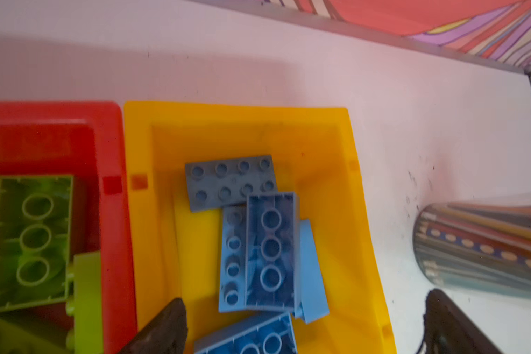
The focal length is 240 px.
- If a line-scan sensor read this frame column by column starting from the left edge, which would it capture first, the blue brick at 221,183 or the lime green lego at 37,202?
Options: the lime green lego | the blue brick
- the lime green lego
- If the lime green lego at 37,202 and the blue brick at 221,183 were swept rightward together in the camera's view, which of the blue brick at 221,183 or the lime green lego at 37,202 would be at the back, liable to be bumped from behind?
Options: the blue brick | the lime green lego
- the lime green lego
